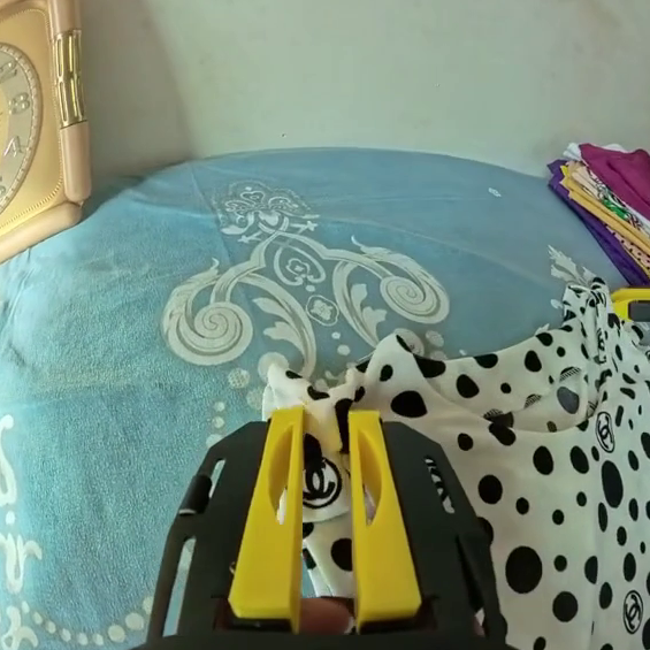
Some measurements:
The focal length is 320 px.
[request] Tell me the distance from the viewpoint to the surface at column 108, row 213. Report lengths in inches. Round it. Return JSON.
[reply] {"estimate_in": 13}
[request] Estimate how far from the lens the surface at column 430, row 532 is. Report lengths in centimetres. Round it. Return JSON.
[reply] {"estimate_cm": 6}
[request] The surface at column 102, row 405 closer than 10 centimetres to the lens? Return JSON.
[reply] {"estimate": false}
